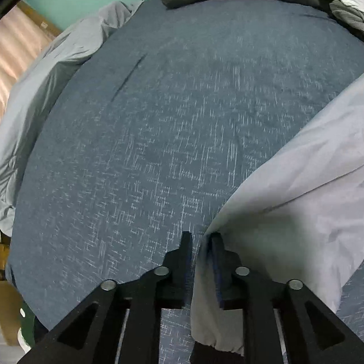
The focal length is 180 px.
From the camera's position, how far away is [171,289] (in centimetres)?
7.1

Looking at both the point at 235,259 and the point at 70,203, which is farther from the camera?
the point at 70,203

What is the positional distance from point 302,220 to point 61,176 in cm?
32.0

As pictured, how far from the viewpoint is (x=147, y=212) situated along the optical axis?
17.2cm

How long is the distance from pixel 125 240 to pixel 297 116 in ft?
0.76

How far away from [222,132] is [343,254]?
17.0 centimetres

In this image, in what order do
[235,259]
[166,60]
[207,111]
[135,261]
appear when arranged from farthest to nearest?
[166,60] → [207,111] → [135,261] → [235,259]

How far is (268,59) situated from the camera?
194mm

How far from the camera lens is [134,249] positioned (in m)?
0.16

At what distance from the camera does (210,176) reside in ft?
0.54

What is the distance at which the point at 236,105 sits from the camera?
0.18 m

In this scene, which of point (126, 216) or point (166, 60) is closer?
point (126, 216)

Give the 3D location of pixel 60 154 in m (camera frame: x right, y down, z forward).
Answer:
(-0.220, -0.051, 0.254)

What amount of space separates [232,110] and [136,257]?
0.19 meters

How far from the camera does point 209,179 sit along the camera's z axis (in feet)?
0.54

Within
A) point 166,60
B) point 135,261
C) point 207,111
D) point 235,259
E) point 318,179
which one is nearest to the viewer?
point 235,259

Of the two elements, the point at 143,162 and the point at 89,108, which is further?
the point at 89,108

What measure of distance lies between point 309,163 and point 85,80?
1.564 feet

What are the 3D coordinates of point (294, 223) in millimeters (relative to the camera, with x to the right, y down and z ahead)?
(91, 33, 116)

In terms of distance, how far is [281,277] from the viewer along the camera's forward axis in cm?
10.4

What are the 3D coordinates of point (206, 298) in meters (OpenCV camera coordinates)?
(0.017, 0.090, 0.111)

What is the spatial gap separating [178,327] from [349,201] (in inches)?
7.67

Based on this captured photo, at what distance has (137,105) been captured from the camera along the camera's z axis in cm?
22.8
